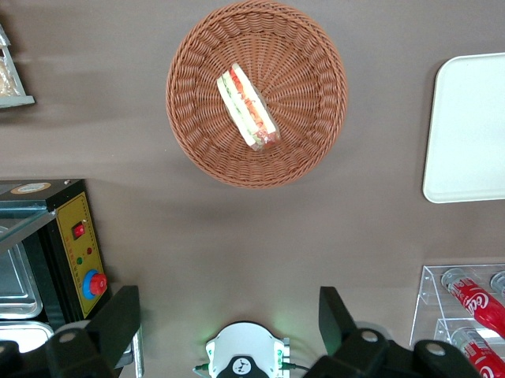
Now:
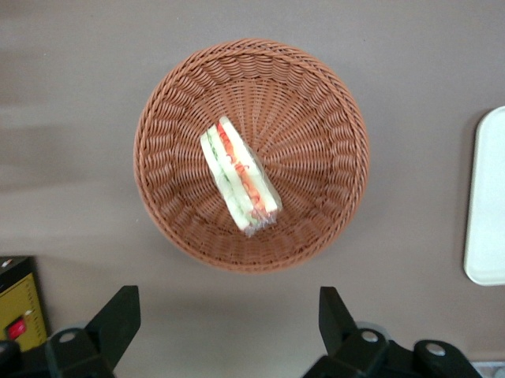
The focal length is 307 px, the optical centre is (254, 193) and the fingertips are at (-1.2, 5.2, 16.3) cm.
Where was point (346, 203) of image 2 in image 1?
[328, 133]
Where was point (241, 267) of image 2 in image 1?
[248, 184]
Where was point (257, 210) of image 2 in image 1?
[261, 132]
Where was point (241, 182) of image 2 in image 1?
[249, 112]
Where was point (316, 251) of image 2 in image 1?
[305, 171]
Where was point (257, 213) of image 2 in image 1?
[261, 134]
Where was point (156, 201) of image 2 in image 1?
[183, 131]
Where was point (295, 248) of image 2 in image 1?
[289, 169]
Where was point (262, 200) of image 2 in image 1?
[265, 125]
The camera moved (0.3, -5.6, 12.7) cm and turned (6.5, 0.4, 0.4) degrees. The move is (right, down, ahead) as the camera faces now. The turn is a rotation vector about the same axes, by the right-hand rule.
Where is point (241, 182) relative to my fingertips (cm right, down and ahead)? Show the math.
Same point in image 1: (249, 112)
Lens distortion: small
Without the rotation = (249, 112) rotated by (-6.5, -0.4, -0.4) degrees = (247, 148)
Disparity in y = 148 − 182 = -34 px
Pixels from centre = 148 − 193 = -45 px
Depth = (focal length × move down − pixels from centre × move ahead) ÷ disparity = (307 × (-5.6) − (-45) × 12.7) ÷ (-34) = (-1719.2 − (-571.5)) ÷ (-34) = -1147.7 ÷ (-34) = 33.8 cm
Right of the camera = (x − centre x) × depth ÷ focal length = (241 − 254) × 33.8 ÷ 307 = -1.4 cm
Down from the camera = (y − centre y) × depth ÷ focal length = (182 − 193) × 33.8 ÷ 307 = -1.2 cm
From the fingertips = (right, down, depth) − fingertips = (-1.4, -1.2, 33.8) − (-1.2, 5.2, 16.3) = (-0.2, -6.4, 17.5) cm
Is that point where the fingertips would close? no
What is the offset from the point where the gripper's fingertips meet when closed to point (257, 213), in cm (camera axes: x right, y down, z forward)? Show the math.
Same point in image 1: (261, 134)
Lens distortion: small
Without the rotation = (261, 134) rotated by (-6.5, -0.4, -0.4) degrees = (258, 169)
Disparity in y = 169 − 213 = -44 px
Pixels from centre = 169 − 193 = -24 px
Depth = (focal length × move down − pixels from centre × move ahead) ÷ disparity = (307 × (-5.6) − (-24) × 12.7) ÷ (-44) = (-1719.2 − (-304.8)) ÷ (-44) = -1414.4 ÷ (-44) = 32.1 cm
Right of the camera = (x − centre x) × depth ÷ focal length = (257 − 254) × 32.1 ÷ 307 = 0.3 cm
Down from the camera = (y − centre y) × depth ÷ focal length = (213 − 193) × 32.1 ÷ 307 = 2.1 cm
From the fingertips = (right, down, depth) − fingertips = (0.3, 2.1, 32.1) − (-1.2, 5.2, 16.3) = (1.5, -3.1, 15.8) cm
Is that point where the fingertips would close? no
